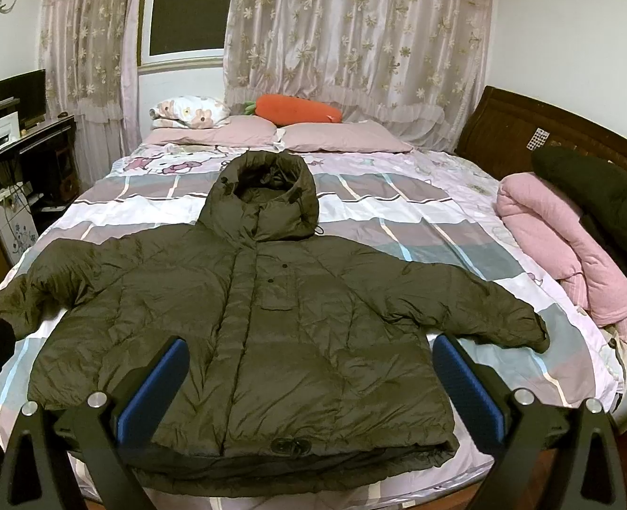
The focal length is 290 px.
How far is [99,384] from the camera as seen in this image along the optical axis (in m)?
0.264

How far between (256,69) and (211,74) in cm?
28.1

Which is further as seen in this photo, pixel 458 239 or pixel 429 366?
pixel 458 239

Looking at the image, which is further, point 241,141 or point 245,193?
point 241,141

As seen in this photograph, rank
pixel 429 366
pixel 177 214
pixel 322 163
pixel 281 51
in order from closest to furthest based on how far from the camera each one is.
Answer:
pixel 429 366 → pixel 177 214 → pixel 322 163 → pixel 281 51

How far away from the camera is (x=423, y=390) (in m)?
0.306

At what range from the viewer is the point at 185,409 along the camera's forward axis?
0.907ft

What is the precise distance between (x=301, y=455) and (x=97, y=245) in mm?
570

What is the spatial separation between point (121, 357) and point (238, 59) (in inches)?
62.48

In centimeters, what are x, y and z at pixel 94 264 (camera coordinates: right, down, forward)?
(-42.2, 1.9, 44.3)

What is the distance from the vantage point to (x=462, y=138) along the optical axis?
173.0 cm

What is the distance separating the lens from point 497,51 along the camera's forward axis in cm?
129.1

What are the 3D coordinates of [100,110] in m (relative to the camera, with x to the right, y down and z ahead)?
(-1.240, -0.837, 1.199)

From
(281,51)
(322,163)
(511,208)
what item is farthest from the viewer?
(281,51)

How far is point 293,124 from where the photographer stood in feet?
4.516

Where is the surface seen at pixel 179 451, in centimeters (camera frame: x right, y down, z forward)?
(-14.3, 21.1, 23.4)

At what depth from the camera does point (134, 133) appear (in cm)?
144.4

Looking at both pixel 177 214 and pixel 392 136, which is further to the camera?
pixel 392 136

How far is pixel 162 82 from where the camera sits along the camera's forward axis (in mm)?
1348

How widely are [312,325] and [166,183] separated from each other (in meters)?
0.718

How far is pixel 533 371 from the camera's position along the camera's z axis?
398mm

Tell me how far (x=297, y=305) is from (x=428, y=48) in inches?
69.70

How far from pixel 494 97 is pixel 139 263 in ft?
6.794
